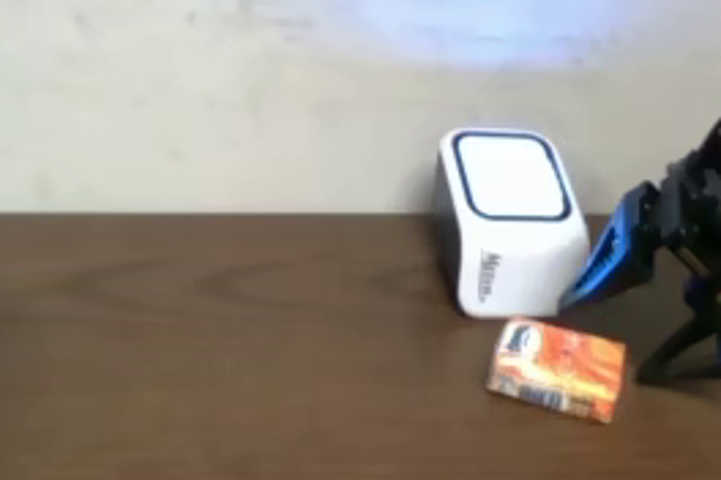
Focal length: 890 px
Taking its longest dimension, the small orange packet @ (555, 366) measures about 3.1 in.
